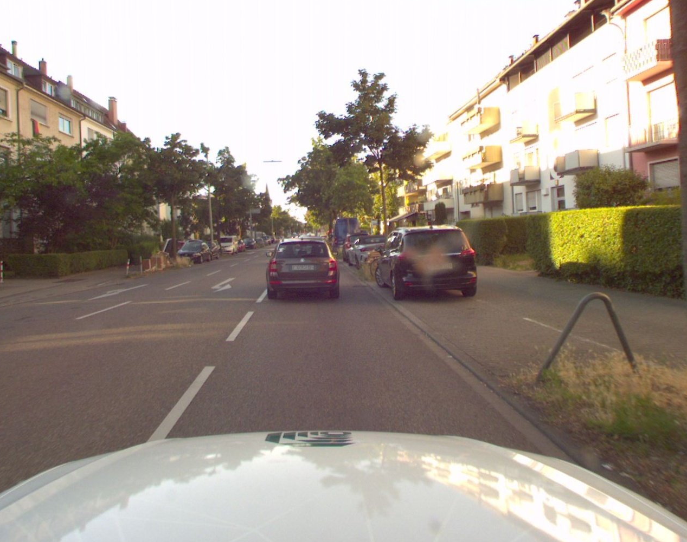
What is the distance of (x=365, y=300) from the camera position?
40.1 feet

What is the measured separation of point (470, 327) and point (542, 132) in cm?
2738

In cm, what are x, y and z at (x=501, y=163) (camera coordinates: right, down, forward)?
(1134, -784, 3884)

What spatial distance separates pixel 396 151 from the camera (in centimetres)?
1771

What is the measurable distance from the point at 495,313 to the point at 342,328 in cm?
293

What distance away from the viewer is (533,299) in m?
11.1

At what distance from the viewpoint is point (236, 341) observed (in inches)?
296

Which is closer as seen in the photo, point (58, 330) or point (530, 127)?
point (58, 330)

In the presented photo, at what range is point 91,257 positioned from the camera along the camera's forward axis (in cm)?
2615

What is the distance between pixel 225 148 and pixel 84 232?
2105cm

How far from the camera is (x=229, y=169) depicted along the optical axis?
149ft

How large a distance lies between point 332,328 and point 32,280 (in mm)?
19118

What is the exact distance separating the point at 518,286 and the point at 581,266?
4.78 feet

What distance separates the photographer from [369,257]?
19.3m

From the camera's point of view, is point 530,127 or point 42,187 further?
point 530,127

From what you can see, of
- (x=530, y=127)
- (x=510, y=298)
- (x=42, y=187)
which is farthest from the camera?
(x=530, y=127)

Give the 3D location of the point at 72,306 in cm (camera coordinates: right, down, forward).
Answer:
(-673, 87, 1258)

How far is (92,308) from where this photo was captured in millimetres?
11686

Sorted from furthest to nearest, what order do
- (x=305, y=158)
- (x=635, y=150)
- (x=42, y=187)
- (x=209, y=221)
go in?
(x=305, y=158) > (x=209, y=221) > (x=42, y=187) > (x=635, y=150)

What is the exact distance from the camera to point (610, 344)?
6795 mm

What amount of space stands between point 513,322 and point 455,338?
1503 millimetres

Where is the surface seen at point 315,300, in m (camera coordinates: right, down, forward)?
(-0.70, 0.64, 12.25)

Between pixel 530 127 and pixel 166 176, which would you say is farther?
pixel 530 127
